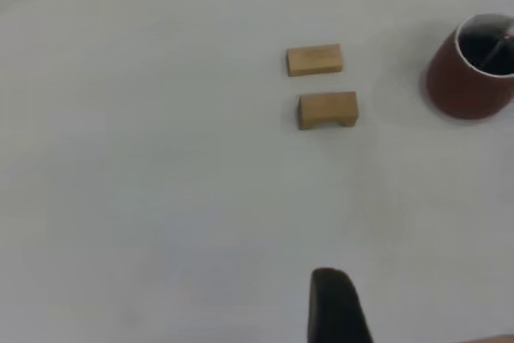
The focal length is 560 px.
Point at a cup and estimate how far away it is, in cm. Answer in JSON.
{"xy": [470, 74], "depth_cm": 55.3}
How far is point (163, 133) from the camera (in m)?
0.629
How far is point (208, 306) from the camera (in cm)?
55.3
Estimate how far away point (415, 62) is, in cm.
65.3
